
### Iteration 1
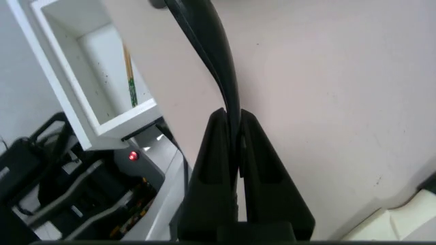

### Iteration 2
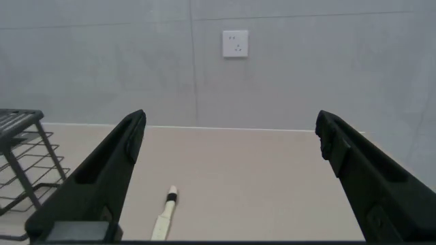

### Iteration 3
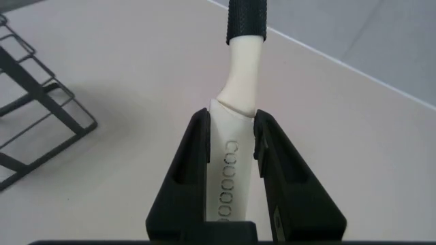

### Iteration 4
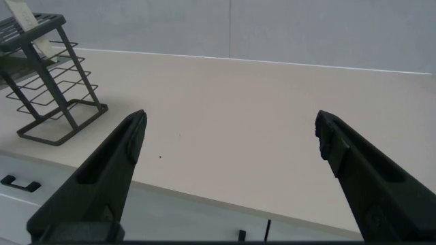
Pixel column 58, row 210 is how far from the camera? Roughly 6.4 cm from the viewpoint.
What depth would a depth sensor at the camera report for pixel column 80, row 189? Somewhere near 7.1 cm.
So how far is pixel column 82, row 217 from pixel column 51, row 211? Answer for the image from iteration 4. Around 0.9 cm, point to point.
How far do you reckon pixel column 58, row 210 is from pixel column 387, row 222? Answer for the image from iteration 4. About 10.0 cm apart.
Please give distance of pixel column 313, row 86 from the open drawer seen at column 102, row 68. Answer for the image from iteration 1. It comes to 59.9 cm.
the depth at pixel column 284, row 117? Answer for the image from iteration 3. About 41.2 cm.
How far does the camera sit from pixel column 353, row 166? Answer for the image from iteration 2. Its depth is about 8.9 cm.
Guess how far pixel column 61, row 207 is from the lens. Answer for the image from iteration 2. Maybe 6.3 cm.
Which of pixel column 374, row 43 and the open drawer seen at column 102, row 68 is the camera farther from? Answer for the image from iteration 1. Farther: the open drawer seen at column 102, row 68
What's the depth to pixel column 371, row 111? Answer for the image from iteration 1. It's roughly 17.5 cm from the lens.
